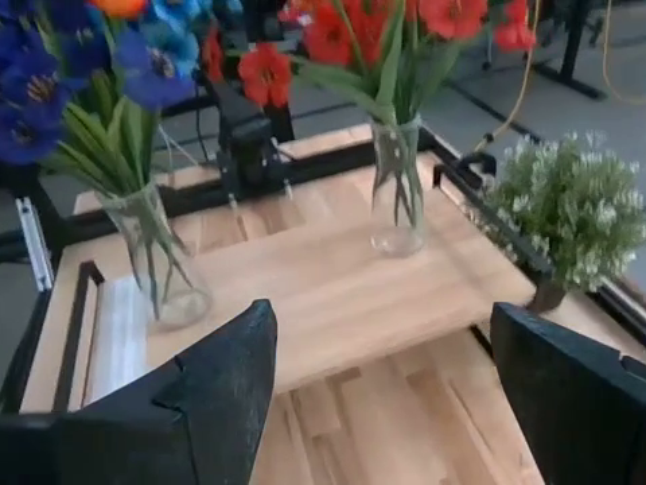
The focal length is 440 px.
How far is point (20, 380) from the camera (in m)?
0.559
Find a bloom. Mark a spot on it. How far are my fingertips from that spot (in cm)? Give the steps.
Where the fingertips would meet: pixel (393, 317), depth: about 10.9 cm
Bloom: pixel (265, 66), depth: about 26.9 cm
Forward = object depth - fingertip depth = 26.9 - 10.9 = 16.0 cm
Right of the fingertips: about -6.3 cm
Down from the fingertips: about -12.7 cm
Straight-line distance = sqrt(forward^2 + right^2 + down^2) = sqrt(16.0^2 + (-6.3)^2 + (-12.7)^2) = 21.4 cm
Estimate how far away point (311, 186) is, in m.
0.859
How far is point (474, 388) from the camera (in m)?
0.492
